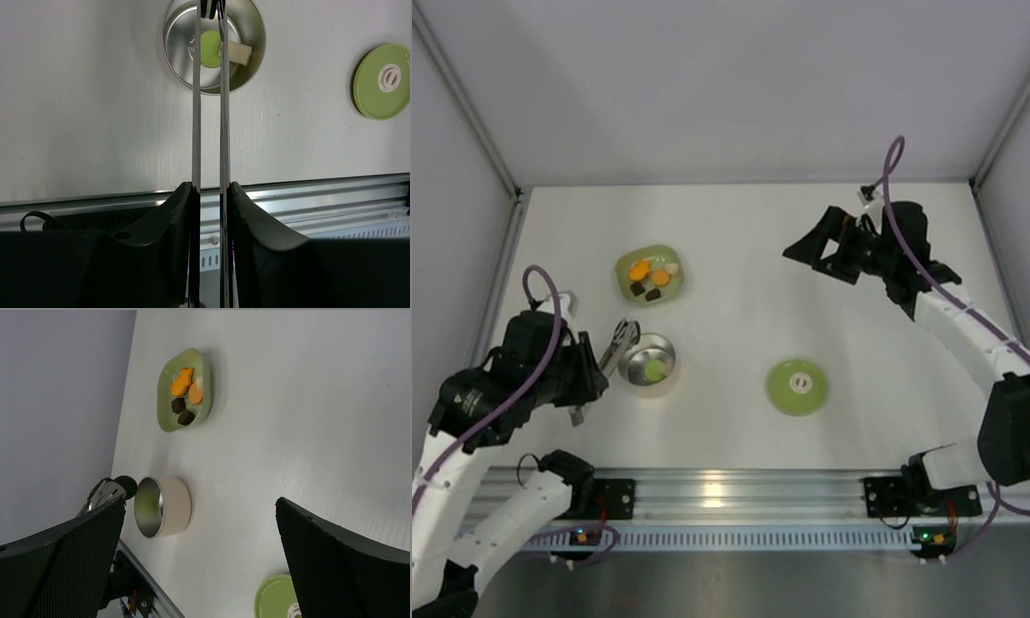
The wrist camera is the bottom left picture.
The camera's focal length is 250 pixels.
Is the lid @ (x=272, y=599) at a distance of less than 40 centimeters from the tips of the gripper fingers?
Yep
